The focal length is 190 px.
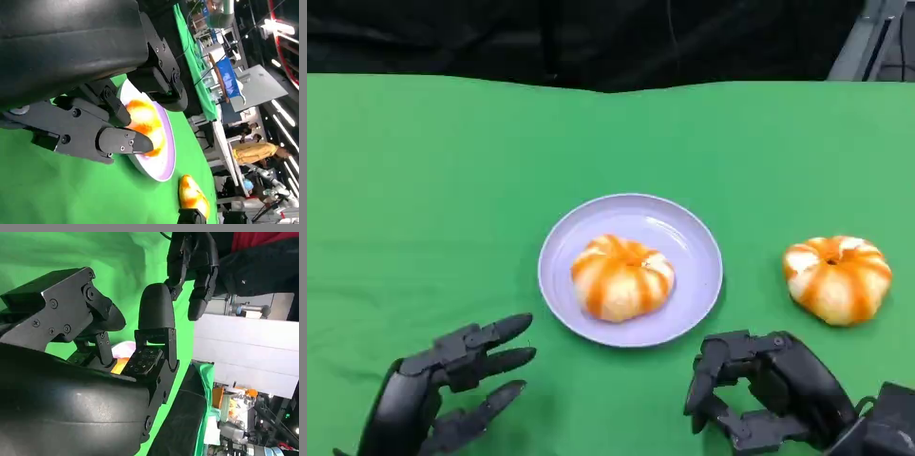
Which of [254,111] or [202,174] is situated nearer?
[202,174]

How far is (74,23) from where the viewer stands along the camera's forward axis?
0.206ft

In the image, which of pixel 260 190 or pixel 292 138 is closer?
pixel 260 190

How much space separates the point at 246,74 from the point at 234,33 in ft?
17.48

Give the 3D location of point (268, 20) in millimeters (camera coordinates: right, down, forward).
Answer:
(3440, -2725, 5356)

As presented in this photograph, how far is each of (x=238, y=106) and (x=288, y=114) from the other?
5.08m

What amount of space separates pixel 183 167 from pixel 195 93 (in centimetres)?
62.0

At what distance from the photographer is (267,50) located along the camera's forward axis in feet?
19.04

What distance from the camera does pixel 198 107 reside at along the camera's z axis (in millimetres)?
1082

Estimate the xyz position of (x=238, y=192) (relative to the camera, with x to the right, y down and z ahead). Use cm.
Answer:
(130.3, 121.7, 276.5)

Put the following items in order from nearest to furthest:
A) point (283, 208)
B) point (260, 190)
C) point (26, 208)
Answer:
1. point (26, 208)
2. point (283, 208)
3. point (260, 190)

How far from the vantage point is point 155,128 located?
11.38 inches

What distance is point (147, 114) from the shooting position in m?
0.29

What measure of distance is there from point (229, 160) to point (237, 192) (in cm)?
185.2

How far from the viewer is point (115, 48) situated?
0.08 meters

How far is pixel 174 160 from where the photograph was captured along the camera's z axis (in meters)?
0.38

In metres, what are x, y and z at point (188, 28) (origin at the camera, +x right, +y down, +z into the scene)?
(0.222, -0.518, 1.118)

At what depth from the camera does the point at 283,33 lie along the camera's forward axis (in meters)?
5.16

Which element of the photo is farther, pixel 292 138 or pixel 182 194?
pixel 292 138

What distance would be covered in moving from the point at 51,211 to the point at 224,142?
1432 millimetres

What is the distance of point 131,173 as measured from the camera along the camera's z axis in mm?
269

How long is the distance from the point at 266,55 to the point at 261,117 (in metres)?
2.02

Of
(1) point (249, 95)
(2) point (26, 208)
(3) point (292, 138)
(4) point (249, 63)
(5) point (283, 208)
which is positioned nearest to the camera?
(2) point (26, 208)
